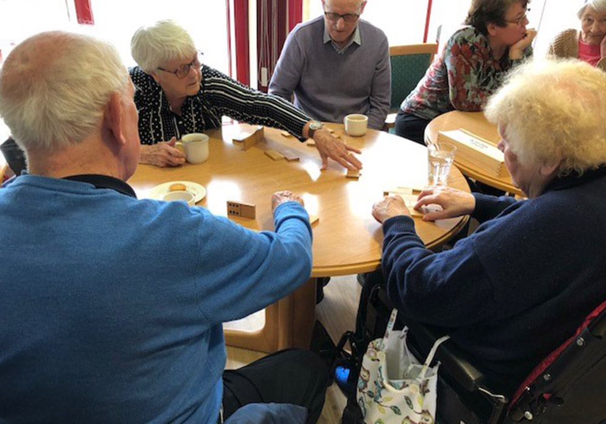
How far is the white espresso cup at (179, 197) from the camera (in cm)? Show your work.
Edge pixels: (163, 196), (195, 202)
Actual size ≈ 9.7 cm
Apparent size = √((195 - 163)² + (202 - 196)²) = 33 px
Focal length ≈ 450 px
Distance = focal length × actual size / apparent size = 450 × 9.7 / 33 = 132.3 cm
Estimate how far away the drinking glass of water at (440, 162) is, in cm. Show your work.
Edge pixels: (441, 143), (441, 185)
Actual size ≈ 13.9 cm
Apparent size = 185 - 143 = 42 px
Distance = focal length × actual size / apparent size = 450 × 13.9 / 42 = 148.9 cm
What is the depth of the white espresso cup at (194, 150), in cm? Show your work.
Edge pixels: (194, 133), (194, 164)
Actual size ≈ 11.3 cm
Apparent size = 164 - 133 = 31 px
Distance = focal length × actual size / apparent size = 450 × 11.3 / 31 = 164.0 cm
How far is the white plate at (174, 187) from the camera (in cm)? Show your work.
Edge pixels: (151, 189), (206, 194)
Actual size ≈ 17.3 cm
Apparent size = √((206 - 151)² + (194 - 189)²) = 55 px
Distance = focal length × actual size / apparent size = 450 × 17.3 / 55 = 141.5 cm
